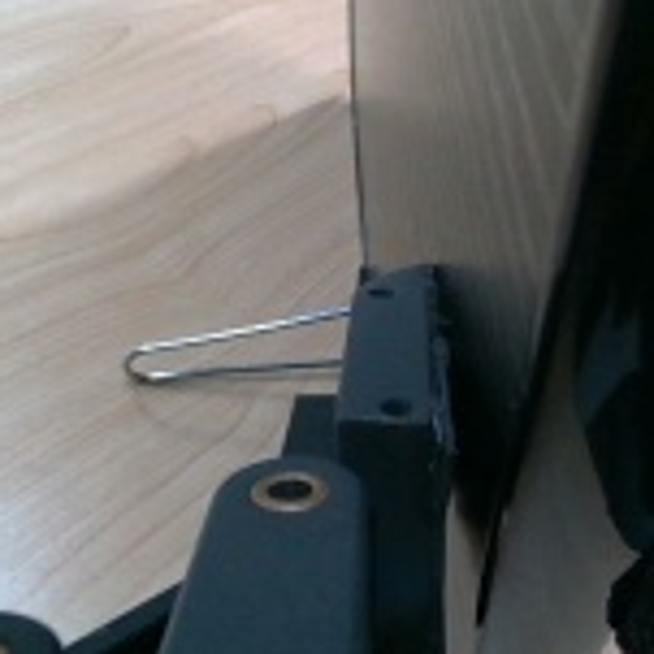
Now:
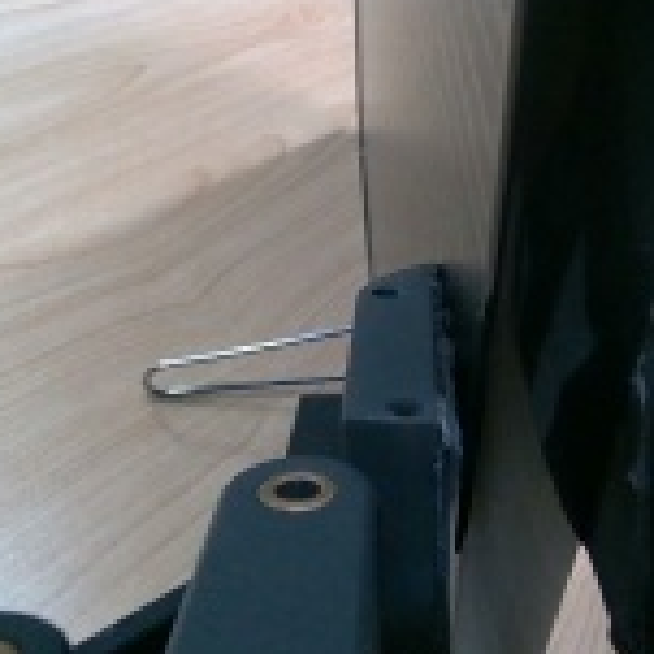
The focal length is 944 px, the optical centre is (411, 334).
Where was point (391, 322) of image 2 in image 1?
[386, 322]
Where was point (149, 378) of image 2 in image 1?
[131, 362]
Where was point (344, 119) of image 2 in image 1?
[337, 87]
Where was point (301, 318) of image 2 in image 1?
[292, 297]
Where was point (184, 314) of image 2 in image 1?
[168, 293]
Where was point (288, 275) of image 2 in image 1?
[278, 252]
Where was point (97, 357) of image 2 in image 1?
[76, 339]
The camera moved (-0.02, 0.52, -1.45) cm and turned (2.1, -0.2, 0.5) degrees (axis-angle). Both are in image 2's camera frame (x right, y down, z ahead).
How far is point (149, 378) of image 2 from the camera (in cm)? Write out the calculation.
Match in image 1: (131, 362)
Lens distortion: small
Without the rotation = (131, 362) rotated by (-2.1, 0.2, -0.5) degrees = (134, 399)
Disparity in y = 399 - 378 = 21 px
Pixels from centre = 399 - 334 = 65 px
Depth = (focal length · move down - pixels from centre · move ahead) / disparity = (944 · 0.52 - 65 · (-1.45)) / 21 = (490.88 - (-94.25)) / 21 = 585.13 / 21 = 27.9 cm
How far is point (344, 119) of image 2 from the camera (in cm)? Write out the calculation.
Match in image 1: (337, 87)
Lens distortion: small
Without the rotation = (337, 87) rotated by (-2.1, 0.2, -0.5) degrees = (339, 124)
Disparity in x = 339 - 344 = -5 px, too small to triangulate
Estimated depth ≈ 41.1 cm
